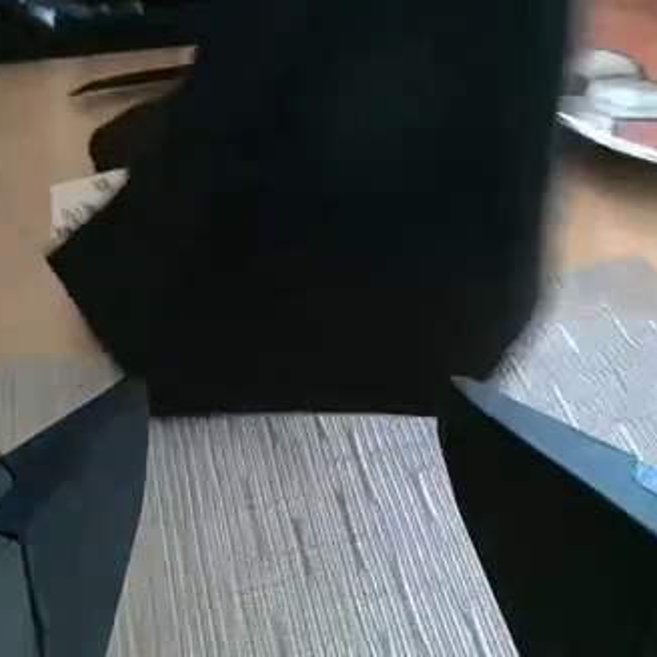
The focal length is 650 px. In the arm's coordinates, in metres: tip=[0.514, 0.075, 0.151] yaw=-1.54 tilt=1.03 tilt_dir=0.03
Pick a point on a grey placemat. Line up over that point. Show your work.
Grey placemat: pixel (303, 557)
Spot straight below the gripper: (268, 626)
Gap right in the image ≈ 0.014 m
Gap up in the image ≈ 0.025 m
Image right, in the arm's axes = (cos(yaw), sin(yaw)) = (cos(-1.54), sin(-1.54)) = (0.031, -1.000)
Image up, in the arm's axes = (-sin(yaw), cos(yaw)) = (1.000, 0.031)
Move = gap right × image right + gap up × image up = 0.014 × (0.031, -1.000) + 0.025 × (1.000, 0.031) = (0.025, -0.013) m
New position = tip + move = (0.514, 0.075) + (0.025, -0.013) = (0.539, 0.062) m
Length of the move = √(0.025² + (-0.013)²) = 0.028 m
Lined up already (within 0.02 m)? 0.028 ≥ 0.02, so no
